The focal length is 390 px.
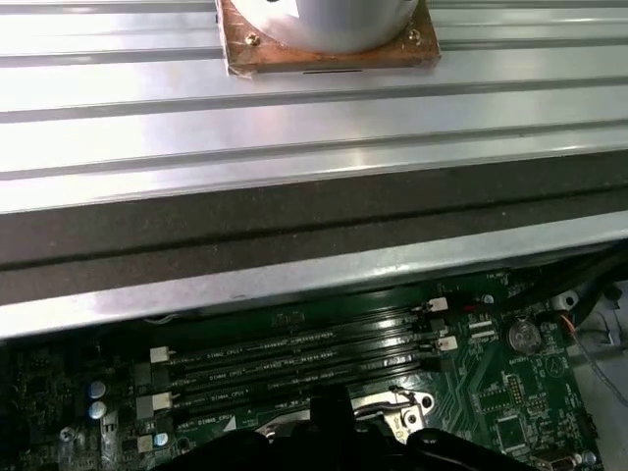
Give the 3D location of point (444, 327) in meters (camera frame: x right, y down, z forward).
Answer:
(0.068, 0.045, 0.201)

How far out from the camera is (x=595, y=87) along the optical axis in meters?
0.318

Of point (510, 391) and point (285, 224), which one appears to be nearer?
point (285, 224)

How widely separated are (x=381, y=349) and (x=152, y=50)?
0.798 feet

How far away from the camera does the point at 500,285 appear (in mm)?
234

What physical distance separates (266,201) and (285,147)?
0.205m

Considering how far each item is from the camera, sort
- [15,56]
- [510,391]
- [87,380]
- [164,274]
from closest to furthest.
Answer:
[164,274] < [87,380] < [510,391] < [15,56]

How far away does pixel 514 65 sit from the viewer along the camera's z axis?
309 mm

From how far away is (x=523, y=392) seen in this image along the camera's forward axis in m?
0.219

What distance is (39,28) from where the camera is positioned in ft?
0.827

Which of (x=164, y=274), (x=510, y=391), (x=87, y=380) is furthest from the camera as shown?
(x=510, y=391)

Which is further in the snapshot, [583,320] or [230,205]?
[583,320]

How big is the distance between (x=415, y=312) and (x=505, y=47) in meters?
0.242

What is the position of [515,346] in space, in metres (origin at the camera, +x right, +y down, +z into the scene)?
(0.115, 0.061, 0.219)

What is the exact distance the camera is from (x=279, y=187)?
65mm

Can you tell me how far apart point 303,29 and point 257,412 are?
23.4 cm

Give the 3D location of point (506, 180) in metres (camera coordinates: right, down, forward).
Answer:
(0.037, -0.011, 0.073)

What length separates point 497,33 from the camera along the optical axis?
0.315 meters

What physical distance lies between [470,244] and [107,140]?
0.792 ft

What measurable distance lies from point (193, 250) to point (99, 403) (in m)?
0.157

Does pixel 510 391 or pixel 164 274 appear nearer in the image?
pixel 164 274

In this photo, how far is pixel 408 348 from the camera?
0.212 m

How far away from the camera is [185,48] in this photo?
0.265 m
